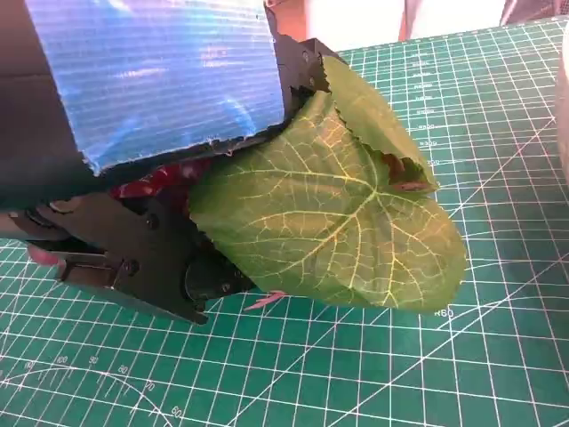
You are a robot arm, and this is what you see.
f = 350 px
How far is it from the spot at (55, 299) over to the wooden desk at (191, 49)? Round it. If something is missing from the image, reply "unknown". unknown
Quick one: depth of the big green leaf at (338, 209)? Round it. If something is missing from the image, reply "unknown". The picture puts the big green leaf at (338, 209) at a depth of 0.08 m.
